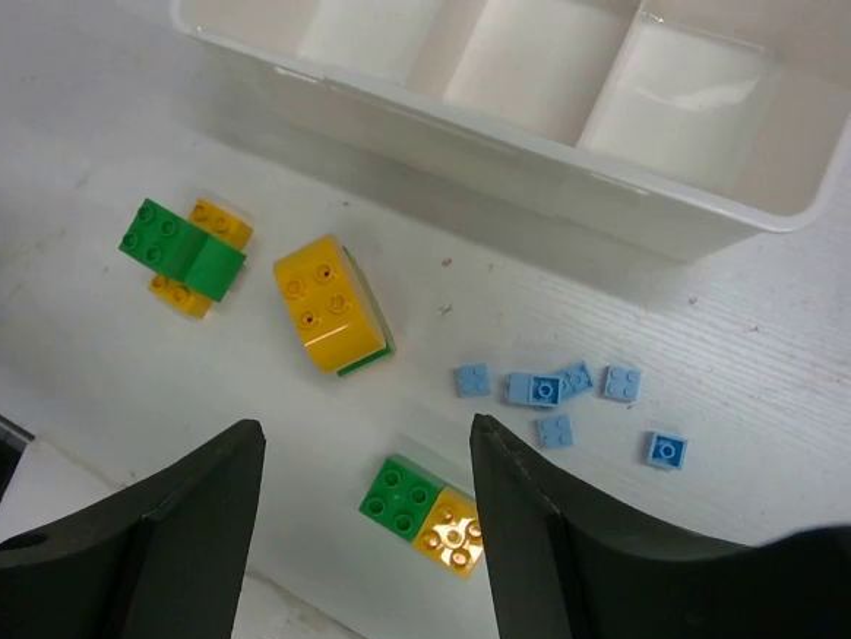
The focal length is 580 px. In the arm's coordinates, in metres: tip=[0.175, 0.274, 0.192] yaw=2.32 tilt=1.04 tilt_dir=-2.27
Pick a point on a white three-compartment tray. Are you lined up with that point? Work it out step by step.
White three-compartment tray: pixel (530, 164)
Going straight down, the gripper lands at: (443, 436)
Offset right in the image ≈ 0.049 m
Offset up in the image ≈ 0.113 m
Image right, in the arm's axes = (cos(yaw), sin(yaw)) = (cos(2.32), sin(2.32)) = (-0.681, 0.732)
Image up, in the arm's axes = (-sin(yaw), cos(yaw)) = (-0.732, -0.681)
Move = offset right × image right + offset up × image up = 0.049 × (-0.681, 0.732) + 0.113 × (-0.732, -0.681) = (-0.116, -0.041) m
New position = tip + move = (0.175, 0.274) + (-0.116, -0.041) = (0.059, 0.233) m
Length of the move = √((-0.116)² + (-0.041)²) = 0.123 m
Lined up (within 0.02 m)? 0.123 ≥ 0.02, so no
